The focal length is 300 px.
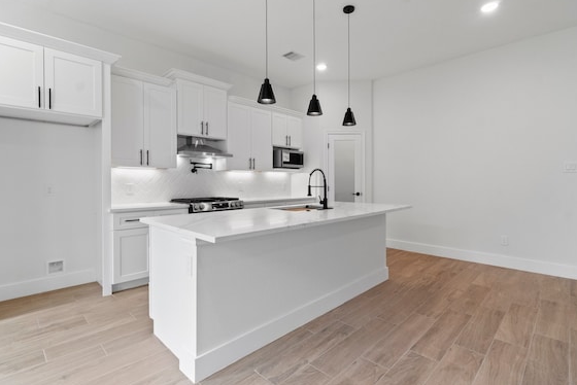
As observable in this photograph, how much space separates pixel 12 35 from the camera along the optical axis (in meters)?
2.66

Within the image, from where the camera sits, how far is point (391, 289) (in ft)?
10.9

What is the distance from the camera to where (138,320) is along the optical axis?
8.73ft

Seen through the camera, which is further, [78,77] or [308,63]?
[308,63]

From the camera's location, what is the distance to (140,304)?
3.01m

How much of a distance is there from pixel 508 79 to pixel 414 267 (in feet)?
9.38

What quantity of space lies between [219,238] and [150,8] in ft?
9.64

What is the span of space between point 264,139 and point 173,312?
11.5 feet

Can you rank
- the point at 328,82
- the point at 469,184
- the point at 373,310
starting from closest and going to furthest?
the point at 373,310
the point at 469,184
the point at 328,82

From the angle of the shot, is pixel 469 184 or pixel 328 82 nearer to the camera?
pixel 469 184

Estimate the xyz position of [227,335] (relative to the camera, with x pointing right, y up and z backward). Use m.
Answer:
(-0.40, -0.94, -2.01)

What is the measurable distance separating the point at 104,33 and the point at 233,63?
1.72 meters

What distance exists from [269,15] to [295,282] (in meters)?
2.90

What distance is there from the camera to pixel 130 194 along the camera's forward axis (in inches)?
153

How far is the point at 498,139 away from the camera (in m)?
4.17

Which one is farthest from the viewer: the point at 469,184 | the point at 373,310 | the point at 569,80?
the point at 469,184

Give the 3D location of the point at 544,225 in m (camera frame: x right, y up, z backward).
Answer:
(3.30, -0.43, -3.85)

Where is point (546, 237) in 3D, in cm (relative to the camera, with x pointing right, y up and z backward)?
(331, -57, -383)

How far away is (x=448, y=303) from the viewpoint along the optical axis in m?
2.97

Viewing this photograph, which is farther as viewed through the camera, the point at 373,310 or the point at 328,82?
the point at 328,82

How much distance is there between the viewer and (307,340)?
90.6 inches

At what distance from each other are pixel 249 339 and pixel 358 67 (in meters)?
4.37

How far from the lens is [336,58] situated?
4536 millimetres
